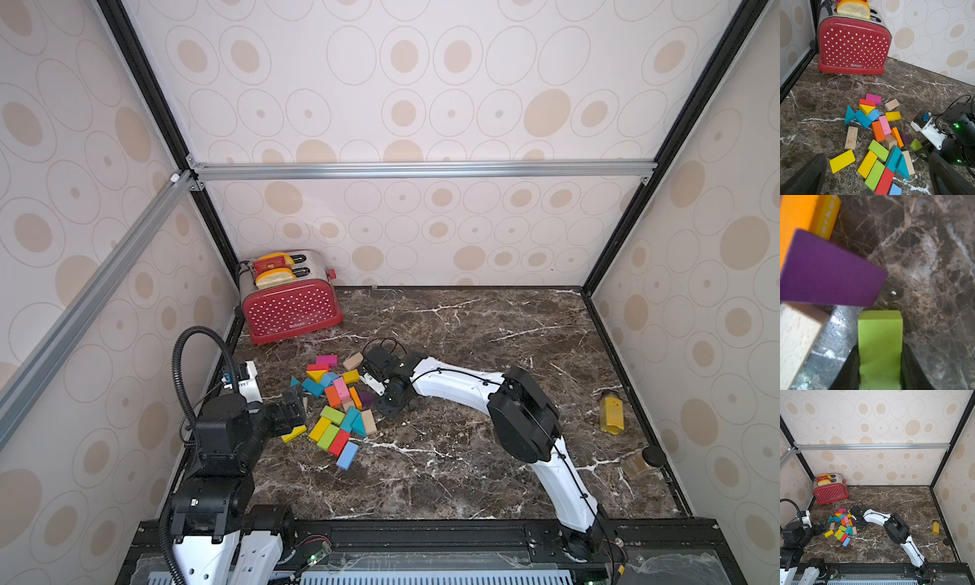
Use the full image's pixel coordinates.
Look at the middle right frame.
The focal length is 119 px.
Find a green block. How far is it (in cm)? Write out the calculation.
Location: (879, 334)
Edge pixels: (858, 349), (901, 349)
Apparent span = 901 − 858 = 43 px
Real span ≈ 3.0 cm
Distance from the camera = focal length × real span ÷ apparent span = 119 × 3.0 ÷ 43 = 8.3 cm
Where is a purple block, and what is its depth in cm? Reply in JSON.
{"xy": [829, 275], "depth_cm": 5.7}
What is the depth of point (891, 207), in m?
0.081
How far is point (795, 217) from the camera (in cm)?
5.4
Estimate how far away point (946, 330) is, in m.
0.097
